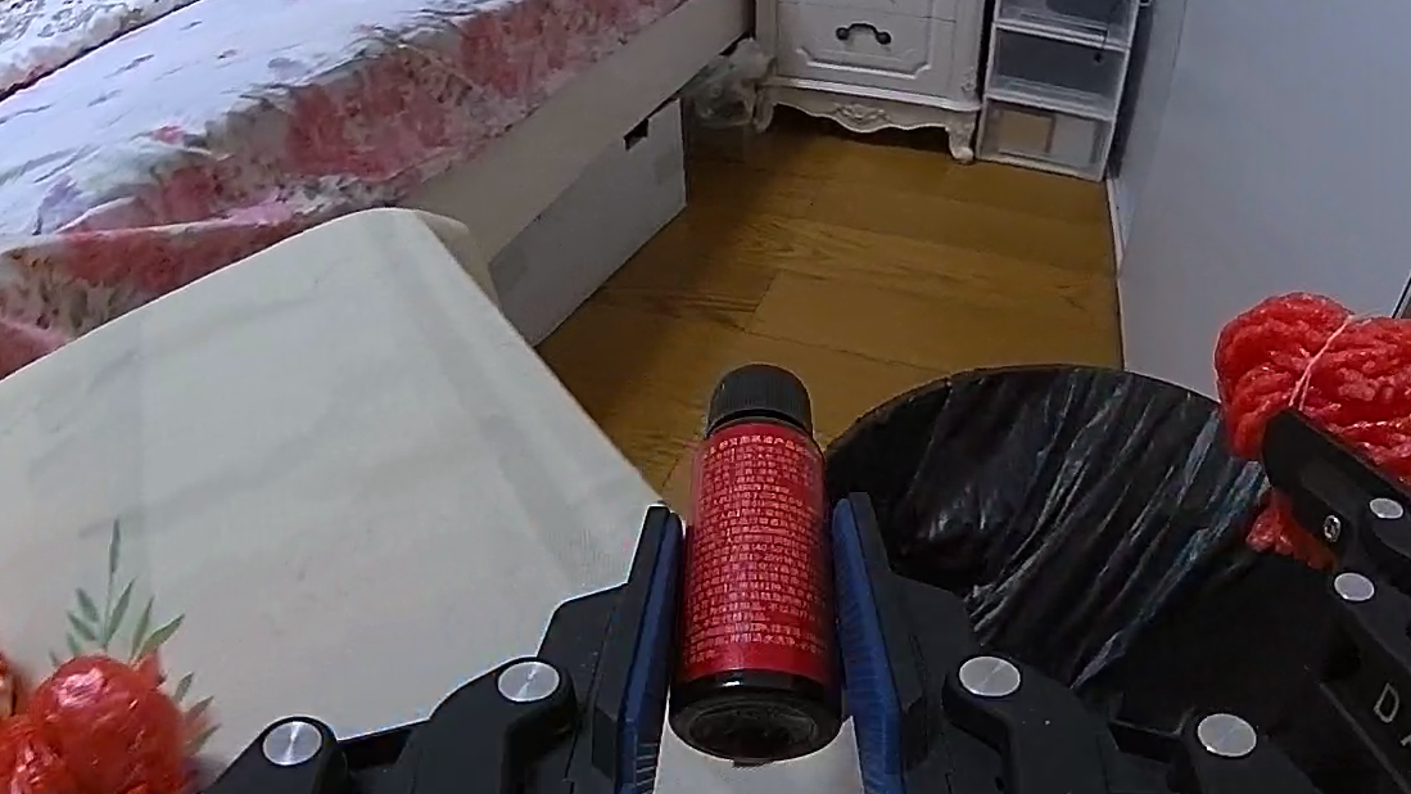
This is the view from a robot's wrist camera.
A gripper closing on the small red bottle needs an opening of about 2.0 cm.
